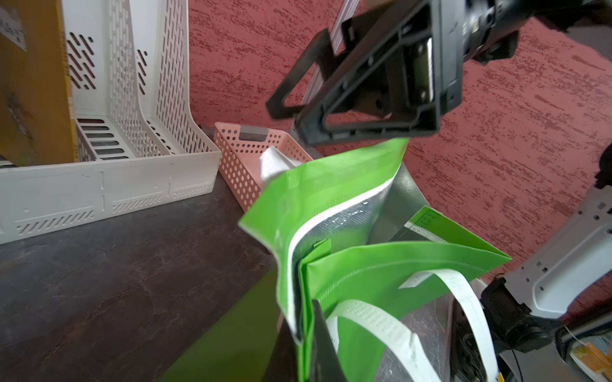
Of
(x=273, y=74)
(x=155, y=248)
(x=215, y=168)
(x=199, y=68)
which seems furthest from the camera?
(x=273, y=74)

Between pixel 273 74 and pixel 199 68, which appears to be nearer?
pixel 199 68

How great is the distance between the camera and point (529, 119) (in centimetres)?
54.4

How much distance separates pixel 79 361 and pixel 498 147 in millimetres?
873

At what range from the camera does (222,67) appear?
559 millimetres

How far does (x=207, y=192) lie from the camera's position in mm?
415

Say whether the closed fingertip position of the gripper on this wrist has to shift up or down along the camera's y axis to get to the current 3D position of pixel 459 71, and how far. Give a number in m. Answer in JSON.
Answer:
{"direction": "up", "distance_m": 0.112}

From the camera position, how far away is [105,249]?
0.267 meters

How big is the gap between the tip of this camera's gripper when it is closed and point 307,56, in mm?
177

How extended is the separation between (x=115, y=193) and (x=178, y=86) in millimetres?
235

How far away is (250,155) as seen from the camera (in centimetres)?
56.0

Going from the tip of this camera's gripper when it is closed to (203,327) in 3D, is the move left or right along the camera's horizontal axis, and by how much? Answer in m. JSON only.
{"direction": "left", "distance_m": 0.118}

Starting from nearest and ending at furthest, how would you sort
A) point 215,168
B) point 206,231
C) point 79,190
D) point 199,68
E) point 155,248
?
point 79,190, point 155,248, point 206,231, point 215,168, point 199,68

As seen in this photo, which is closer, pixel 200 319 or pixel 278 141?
pixel 200 319

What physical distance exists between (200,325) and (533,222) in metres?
0.810

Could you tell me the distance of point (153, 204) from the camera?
1.108ft

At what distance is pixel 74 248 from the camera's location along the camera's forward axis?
25.3cm

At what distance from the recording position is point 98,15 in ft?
1.142

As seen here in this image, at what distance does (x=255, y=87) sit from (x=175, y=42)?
298 mm

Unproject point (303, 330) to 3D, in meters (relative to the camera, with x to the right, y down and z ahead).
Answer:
(0.000, 0.044, 0.072)

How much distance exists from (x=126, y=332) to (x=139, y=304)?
28 millimetres

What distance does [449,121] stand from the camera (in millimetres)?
640

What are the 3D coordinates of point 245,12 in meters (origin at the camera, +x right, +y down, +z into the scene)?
(-0.139, -0.399, 0.516)

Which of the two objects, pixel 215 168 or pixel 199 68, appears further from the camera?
pixel 199 68

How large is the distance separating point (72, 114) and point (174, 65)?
0.256 meters

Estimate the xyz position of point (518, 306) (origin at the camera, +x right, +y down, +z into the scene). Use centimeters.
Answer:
(34.1, 17.4, 34.0)

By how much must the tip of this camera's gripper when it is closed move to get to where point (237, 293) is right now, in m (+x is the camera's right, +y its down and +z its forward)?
(-0.093, 0.086, 0.206)
